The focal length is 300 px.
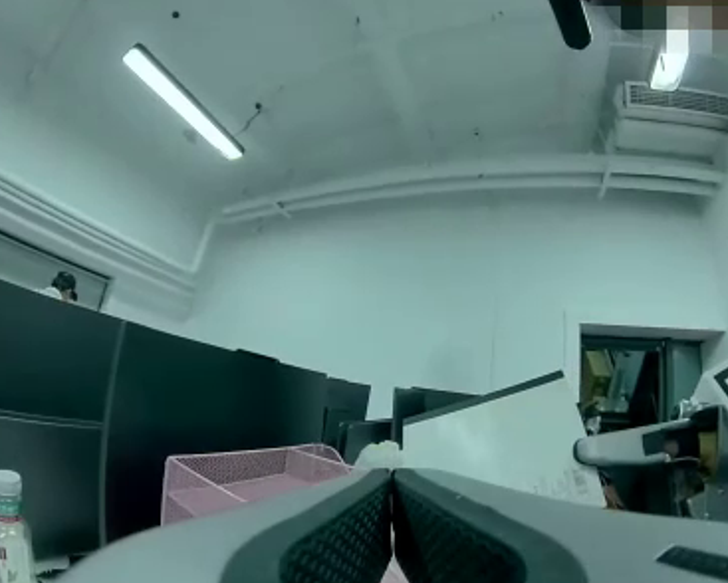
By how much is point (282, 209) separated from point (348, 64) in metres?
1.508

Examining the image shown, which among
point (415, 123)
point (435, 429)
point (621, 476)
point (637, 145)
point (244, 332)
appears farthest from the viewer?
point (244, 332)

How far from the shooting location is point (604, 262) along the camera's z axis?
74.33 inches

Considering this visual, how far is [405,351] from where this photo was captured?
230.4 centimetres

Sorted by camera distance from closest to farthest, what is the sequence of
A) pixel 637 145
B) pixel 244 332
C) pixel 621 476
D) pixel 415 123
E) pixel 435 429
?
1. pixel 621 476
2. pixel 435 429
3. pixel 637 145
4. pixel 415 123
5. pixel 244 332

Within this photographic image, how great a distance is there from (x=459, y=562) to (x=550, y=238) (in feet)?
8.520

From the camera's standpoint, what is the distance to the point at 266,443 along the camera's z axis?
553 millimetres

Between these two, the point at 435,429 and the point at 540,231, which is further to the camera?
the point at 540,231

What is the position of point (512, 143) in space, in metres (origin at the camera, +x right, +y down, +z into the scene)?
(1.326, -1.379, 2.432)

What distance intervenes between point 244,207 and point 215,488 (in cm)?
329.6

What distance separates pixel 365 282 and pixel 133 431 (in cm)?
241.2

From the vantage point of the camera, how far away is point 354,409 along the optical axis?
148.2cm

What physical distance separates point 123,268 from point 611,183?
4491mm

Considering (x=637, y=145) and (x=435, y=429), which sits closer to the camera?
(x=435, y=429)

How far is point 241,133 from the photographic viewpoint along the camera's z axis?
2739mm

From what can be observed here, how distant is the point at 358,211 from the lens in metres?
3.073

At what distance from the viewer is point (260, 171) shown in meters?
3.300

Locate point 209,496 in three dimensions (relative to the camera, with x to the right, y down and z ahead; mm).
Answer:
(-165, 208, 250)

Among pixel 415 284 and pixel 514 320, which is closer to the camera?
pixel 514 320

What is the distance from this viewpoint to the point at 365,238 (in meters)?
2.890

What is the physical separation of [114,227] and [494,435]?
361.6cm

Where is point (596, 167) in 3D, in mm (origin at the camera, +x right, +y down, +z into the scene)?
(1631, -934, 1739)

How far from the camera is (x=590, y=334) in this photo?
1903 mm
